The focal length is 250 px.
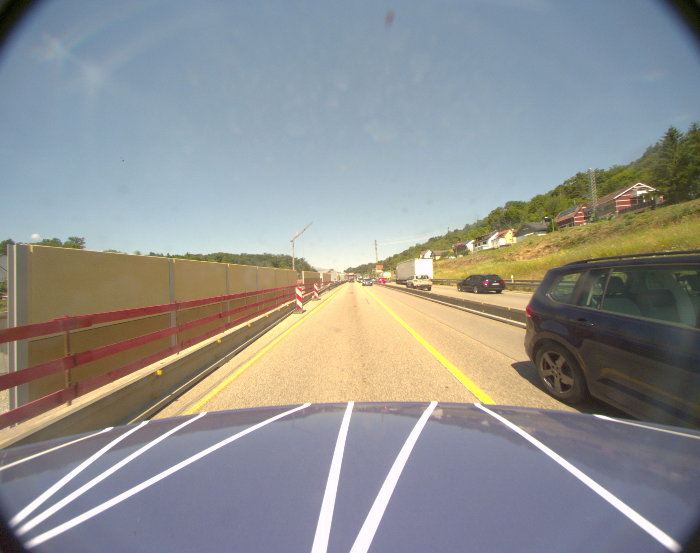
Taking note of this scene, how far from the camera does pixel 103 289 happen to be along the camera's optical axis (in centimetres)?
816

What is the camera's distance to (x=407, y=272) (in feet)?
129

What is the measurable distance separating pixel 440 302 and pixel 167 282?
13.2 m

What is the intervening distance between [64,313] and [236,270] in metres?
10.5

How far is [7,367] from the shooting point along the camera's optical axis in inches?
235

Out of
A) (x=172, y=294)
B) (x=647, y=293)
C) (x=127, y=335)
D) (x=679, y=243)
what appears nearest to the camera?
(x=647, y=293)

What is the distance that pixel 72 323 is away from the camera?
7.24 m

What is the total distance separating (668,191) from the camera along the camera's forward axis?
42.9 m

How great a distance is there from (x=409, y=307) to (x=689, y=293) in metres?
10.9

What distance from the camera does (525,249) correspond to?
4900 centimetres

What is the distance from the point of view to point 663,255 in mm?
14437

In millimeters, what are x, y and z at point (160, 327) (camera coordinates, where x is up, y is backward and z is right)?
(-2038, -10442, -8091)

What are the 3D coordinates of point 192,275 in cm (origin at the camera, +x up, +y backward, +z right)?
(21, -1263, -819)

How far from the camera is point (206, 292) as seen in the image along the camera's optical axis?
13.8 metres

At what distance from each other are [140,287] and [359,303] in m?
10.8

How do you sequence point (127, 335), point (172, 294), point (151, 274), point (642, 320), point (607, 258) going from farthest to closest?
point (607, 258), point (172, 294), point (151, 274), point (127, 335), point (642, 320)

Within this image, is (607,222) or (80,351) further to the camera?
(607,222)

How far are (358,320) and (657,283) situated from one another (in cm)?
781

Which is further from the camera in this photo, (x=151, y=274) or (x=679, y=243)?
(x=679, y=243)

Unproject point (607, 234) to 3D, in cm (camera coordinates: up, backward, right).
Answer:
(704, -3845, 4010)

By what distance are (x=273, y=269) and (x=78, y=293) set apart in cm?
1785

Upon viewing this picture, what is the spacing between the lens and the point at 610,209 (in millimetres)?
63697

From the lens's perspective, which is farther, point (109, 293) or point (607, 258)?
point (607, 258)
